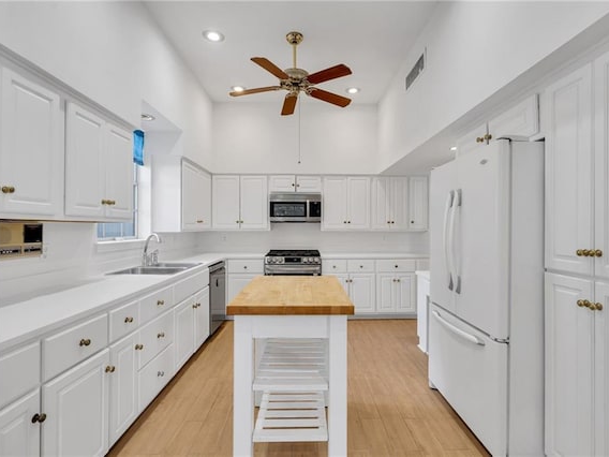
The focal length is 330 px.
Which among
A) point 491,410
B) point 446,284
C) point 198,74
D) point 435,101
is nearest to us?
point 491,410

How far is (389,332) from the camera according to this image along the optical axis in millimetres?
4163

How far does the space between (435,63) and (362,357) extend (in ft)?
9.15

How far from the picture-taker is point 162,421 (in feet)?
7.38

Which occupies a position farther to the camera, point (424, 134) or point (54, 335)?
point (424, 134)

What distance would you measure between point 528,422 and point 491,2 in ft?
7.69

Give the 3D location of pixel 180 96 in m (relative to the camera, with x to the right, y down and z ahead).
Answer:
(-1.35, -1.45, 3.65)

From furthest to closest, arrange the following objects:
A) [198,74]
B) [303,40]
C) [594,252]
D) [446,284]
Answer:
1. [198,74]
2. [303,40]
3. [446,284]
4. [594,252]

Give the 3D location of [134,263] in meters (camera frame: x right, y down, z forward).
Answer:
(-1.62, 0.33, 3.21)

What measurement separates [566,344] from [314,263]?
127 inches

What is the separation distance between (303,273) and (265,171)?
1659mm

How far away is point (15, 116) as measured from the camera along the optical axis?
5.09 ft

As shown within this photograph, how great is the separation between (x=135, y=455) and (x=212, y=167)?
3739 millimetres

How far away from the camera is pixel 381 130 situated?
4.77m

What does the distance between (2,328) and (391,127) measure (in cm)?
402

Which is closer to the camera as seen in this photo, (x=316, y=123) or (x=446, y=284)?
(x=446, y=284)

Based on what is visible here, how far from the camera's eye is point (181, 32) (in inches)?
125

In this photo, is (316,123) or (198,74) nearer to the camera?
(198,74)

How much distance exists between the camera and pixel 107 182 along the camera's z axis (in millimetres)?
2290

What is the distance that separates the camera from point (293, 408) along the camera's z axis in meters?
2.05

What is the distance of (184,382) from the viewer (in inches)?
110

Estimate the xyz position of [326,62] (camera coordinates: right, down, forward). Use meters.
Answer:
(0.25, -1.88, 3.74)

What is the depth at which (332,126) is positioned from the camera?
5.05 m
